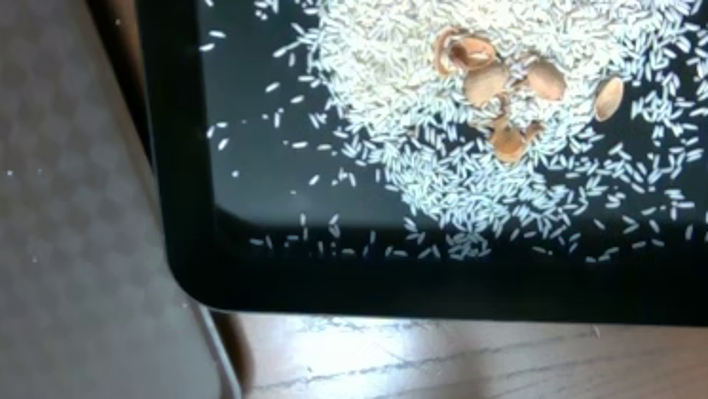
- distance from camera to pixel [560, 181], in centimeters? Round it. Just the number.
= 27
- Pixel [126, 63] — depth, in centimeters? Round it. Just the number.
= 27
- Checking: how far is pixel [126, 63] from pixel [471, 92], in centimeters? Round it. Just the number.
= 15
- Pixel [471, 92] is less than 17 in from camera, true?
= Yes.
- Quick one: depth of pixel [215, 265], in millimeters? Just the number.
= 287
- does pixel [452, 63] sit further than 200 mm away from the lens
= Yes.
